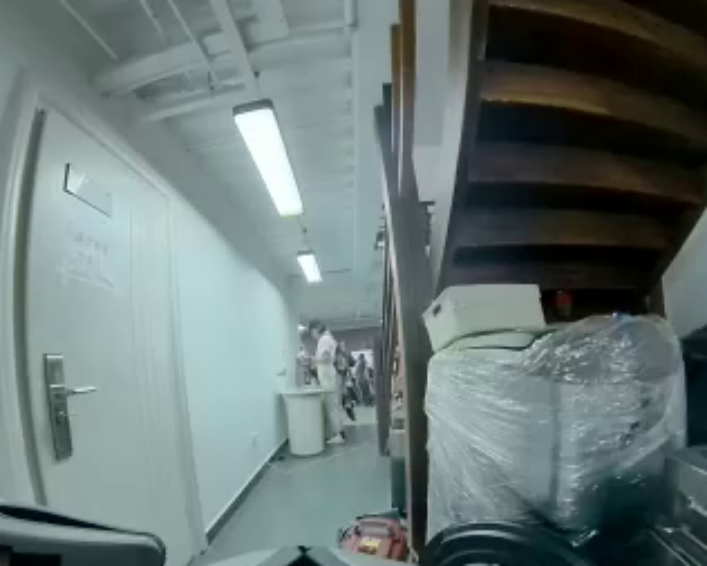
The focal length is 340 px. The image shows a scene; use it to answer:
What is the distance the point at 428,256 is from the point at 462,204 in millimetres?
399

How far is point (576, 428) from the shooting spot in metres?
0.564

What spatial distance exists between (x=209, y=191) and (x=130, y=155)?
0.997 metres

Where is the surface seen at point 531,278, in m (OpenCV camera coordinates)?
(0.785, -0.050, 1.477)

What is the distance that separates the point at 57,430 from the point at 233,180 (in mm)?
2317

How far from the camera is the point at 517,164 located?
45.96 inches

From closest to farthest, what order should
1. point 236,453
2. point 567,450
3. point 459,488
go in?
point 567,450
point 459,488
point 236,453

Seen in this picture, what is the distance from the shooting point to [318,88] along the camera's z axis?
6.334 feet

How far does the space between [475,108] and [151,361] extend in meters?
1.592

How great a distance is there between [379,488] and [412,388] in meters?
1.326

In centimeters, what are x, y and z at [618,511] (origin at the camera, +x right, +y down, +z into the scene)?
(55.7, 40.5, 49.2)

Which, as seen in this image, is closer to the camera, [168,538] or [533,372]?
[533,372]

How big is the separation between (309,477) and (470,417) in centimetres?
238.1

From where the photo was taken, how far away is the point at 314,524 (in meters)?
1.703

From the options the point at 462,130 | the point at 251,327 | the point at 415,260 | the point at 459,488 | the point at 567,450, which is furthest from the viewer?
the point at 251,327

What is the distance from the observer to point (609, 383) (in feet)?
1.849

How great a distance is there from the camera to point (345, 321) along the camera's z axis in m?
4.590

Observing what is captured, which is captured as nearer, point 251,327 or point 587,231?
point 587,231

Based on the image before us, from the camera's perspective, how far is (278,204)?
250.4cm

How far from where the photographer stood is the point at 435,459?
37.05 inches

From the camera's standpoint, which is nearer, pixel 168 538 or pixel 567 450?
pixel 567 450

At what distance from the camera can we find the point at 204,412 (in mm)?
1819

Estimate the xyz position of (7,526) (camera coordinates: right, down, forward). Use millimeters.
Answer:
(-131, 80, 65)
